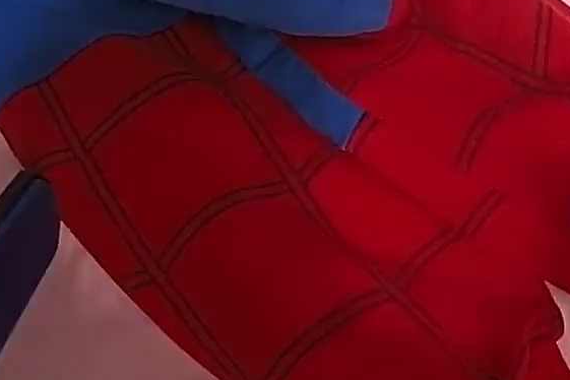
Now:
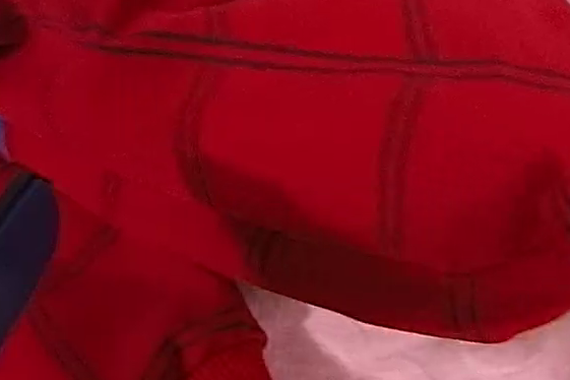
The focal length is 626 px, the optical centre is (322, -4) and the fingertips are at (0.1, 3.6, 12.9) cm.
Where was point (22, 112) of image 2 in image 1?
[400, 114]
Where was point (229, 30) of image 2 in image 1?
out of view
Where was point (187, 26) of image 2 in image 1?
out of view
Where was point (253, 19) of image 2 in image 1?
out of view
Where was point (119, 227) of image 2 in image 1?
[475, 237]
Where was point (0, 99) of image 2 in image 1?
[368, 93]
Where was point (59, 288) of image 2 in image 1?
[410, 277]
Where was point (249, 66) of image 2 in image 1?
out of view
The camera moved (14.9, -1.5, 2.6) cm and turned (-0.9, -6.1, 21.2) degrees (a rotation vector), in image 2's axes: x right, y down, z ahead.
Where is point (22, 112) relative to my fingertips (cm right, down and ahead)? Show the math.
Same point in image 1: (400, 114)
Lens distortion: large, but it mostly cancels out here
With the camera's turn undone = (400, 114) rotated by (0.9, 6.1, -21.2) degrees = (504, 57)
Disparity in x = 504 − 22 = 482 px
Pixels from centre = 504 − 322 = 182 px
Depth = (focal length × move right − pixels from centre × move ahead) ÷ disparity = (626 × 14.9 − 182 × 2.6) ÷ 482 = (9327.4 − 473.2) ÷ 482 = 8854.2 ÷ 482 = 18.4 cm
Right of the camera ≈ -9.7 cm
Down from the camera ≈ 3.8 cm
Offset = (right, down, depth) − fingertips = (-9.7, 3.8, 18.4) − (0.1, 3.6, 12.9) = (-9.8, 0.2, 5.5) cm
Is that point where the fingertips would close? no
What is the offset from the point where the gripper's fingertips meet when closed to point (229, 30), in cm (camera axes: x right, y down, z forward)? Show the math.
Same point in image 1: out of view, so can't triangulate
Depth ≈ 14.0 cm
Right of the camera = (x − centre x) × depth ÷ focal length = (229 − 322) × 14.0 ÷ 626 = -2.1 cm
Down from the camera = (y − centre y) × depth ÷ focal length = (30 − (-4)) × 14.0 ÷ 626 = 0.8 cm
Offset = (right, down, depth) − fingertips = (-2.1, 0.8, 14.0) − (0.1, 3.6, 12.9) = (-2.2, -2.8, 1.1) cm
Is that point where the fingertips would close? no
